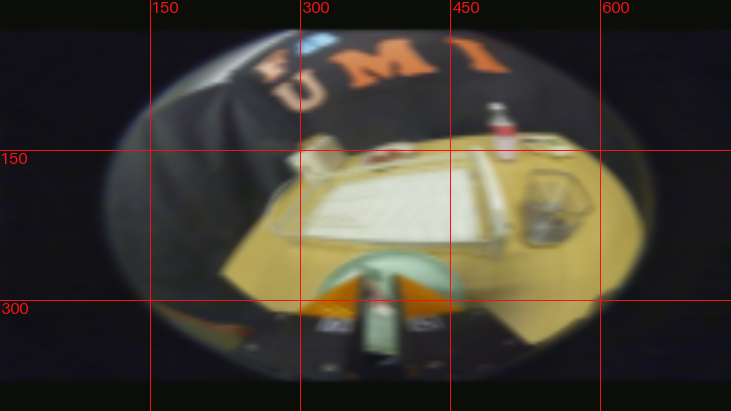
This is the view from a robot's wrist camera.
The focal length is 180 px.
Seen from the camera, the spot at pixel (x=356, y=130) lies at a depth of 0.643 metres.
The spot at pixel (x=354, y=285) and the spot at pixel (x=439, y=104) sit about 0.660 metres from each other.
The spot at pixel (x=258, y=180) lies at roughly 0.927 metres from the camera.
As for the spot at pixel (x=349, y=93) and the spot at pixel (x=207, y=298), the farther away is the spot at pixel (x=207, y=298).
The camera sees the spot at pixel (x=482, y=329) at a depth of 0.060 metres.
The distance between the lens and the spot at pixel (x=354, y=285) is 0.126 metres.
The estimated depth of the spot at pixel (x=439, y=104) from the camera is 0.420 metres.
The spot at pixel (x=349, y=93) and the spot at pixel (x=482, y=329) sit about 0.772 metres from each other.
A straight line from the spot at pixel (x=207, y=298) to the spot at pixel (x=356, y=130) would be 1.175 metres long.
